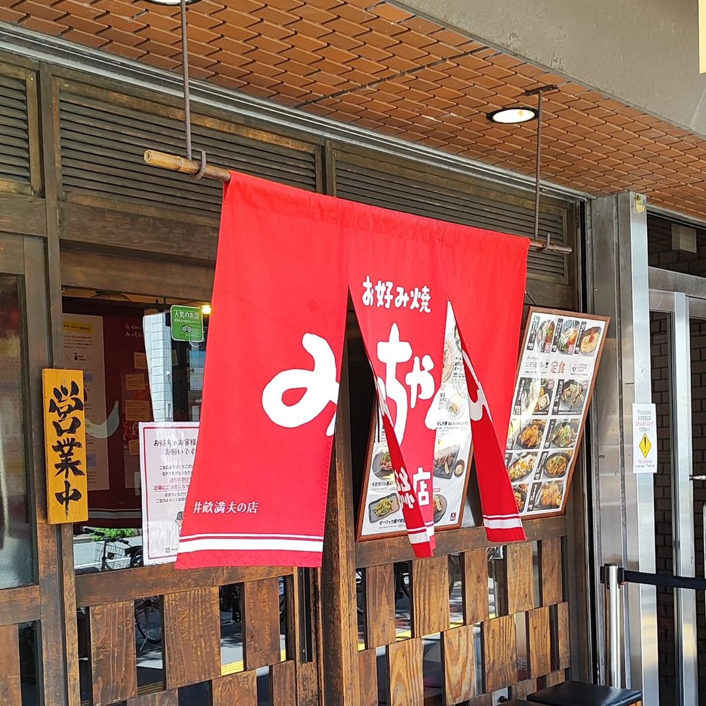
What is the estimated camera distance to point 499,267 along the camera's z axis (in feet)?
12.4

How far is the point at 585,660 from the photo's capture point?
5637 mm

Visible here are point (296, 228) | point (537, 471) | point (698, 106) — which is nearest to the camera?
point (296, 228)

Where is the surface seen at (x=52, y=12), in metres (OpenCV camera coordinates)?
(-1.01, -1.14, 3.06)

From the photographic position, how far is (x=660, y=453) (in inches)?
246

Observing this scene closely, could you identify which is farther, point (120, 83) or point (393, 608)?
point (393, 608)

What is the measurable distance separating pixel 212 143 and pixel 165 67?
396 millimetres

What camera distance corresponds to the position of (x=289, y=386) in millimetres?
2973

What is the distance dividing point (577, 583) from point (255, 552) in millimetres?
3418

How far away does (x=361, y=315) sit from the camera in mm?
3186

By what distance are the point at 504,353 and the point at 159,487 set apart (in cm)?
150

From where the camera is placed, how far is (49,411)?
3240mm

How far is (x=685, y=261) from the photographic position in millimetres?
6457

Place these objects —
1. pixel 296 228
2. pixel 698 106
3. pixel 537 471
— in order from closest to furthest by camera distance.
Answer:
pixel 296 228 < pixel 698 106 < pixel 537 471

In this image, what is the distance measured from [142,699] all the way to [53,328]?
150 cm

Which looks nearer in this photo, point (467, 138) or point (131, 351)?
point (131, 351)

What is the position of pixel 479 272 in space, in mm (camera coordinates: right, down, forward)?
(512, -324, 3686)

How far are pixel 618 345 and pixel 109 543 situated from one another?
11.4 ft

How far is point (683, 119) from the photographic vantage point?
4434 millimetres

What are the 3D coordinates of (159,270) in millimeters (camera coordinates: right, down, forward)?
(-808, -343, 3803)

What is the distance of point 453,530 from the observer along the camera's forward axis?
4945 mm

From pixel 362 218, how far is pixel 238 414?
0.90m

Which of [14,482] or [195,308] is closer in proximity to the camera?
[14,482]
